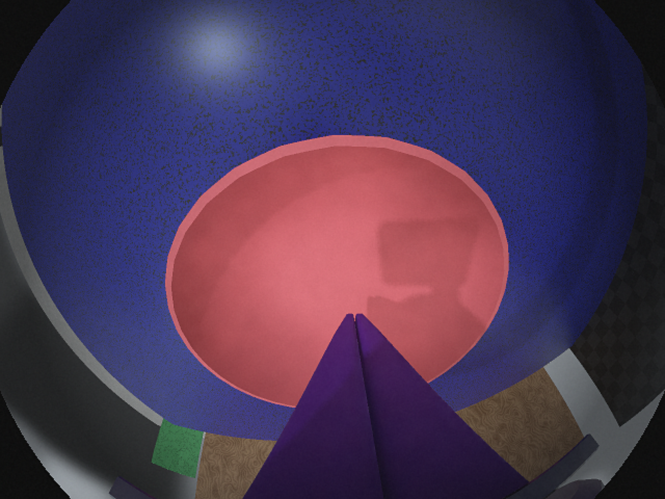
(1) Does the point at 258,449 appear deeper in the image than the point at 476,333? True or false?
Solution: true
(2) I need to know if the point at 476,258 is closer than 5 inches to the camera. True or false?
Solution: true
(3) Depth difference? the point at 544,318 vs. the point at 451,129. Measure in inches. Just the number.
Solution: 3.9
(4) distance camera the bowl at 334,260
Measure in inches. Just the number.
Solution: 4.5
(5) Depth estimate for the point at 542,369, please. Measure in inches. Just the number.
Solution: 16.1
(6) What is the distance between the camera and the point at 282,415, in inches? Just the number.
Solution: 8.8
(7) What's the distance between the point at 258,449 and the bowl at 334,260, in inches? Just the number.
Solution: 22.9
